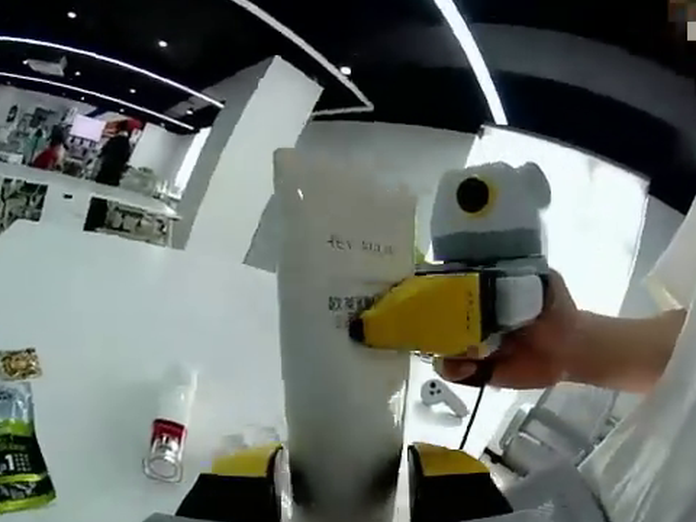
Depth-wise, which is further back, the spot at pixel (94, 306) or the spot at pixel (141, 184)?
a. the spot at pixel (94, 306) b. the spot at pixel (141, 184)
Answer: b
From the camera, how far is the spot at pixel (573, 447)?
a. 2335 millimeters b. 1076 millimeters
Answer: b
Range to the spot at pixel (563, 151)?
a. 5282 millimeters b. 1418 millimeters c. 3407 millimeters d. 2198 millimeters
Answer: d
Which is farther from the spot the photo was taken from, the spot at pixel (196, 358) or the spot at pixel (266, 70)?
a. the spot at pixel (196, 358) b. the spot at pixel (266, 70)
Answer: b
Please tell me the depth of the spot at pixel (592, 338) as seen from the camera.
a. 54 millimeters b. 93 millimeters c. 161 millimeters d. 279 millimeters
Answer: c
